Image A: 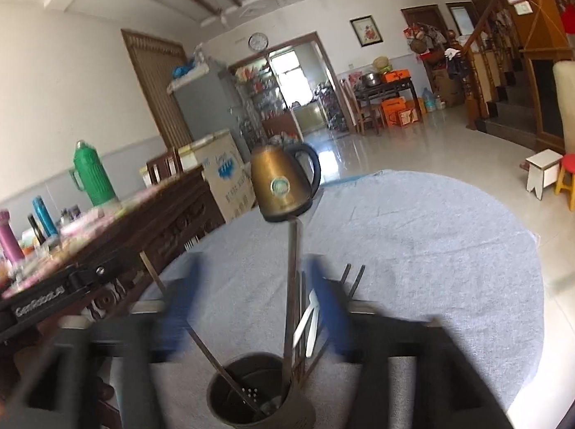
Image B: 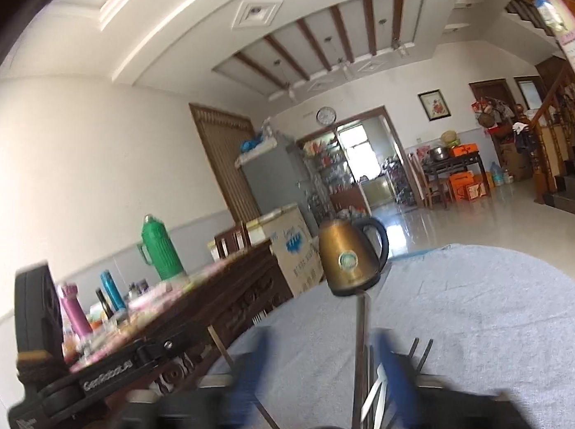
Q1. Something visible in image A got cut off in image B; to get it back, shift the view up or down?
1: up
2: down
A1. 2: down

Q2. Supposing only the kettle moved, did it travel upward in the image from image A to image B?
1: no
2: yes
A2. 1: no

